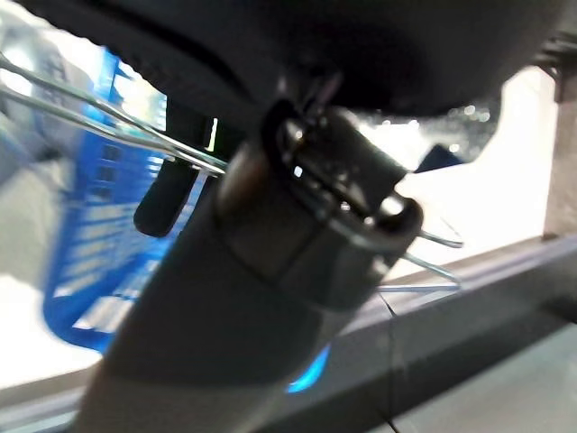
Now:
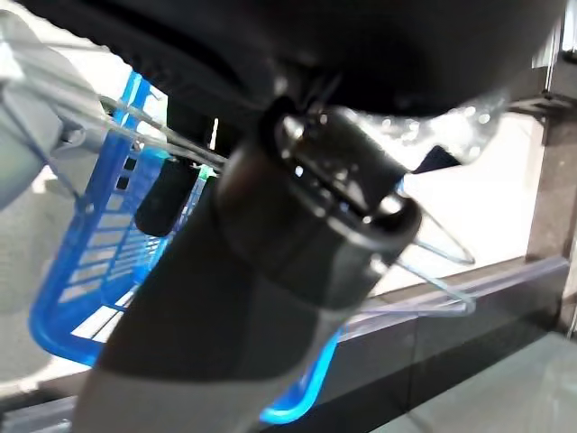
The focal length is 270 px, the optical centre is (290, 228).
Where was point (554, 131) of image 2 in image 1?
[568, 84]
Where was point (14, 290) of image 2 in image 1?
out of view
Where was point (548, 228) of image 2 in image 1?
[566, 201]
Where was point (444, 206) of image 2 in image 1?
[428, 181]
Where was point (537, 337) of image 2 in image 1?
[555, 329]
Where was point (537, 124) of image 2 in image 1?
[546, 77]
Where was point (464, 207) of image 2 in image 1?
[456, 181]
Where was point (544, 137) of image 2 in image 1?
[556, 92]
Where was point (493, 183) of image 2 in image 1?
[493, 151]
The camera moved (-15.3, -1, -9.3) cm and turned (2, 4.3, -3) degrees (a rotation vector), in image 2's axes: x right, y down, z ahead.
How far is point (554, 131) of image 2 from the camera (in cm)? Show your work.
In image 1: (568, 84)
Lens distortion: too large to triangulate
Estimated depth ≈ 94.6 cm
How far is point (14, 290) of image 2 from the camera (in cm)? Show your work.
In image 1: out of view, so can't triangulate
Estimated depth ≈ 41.6 cm
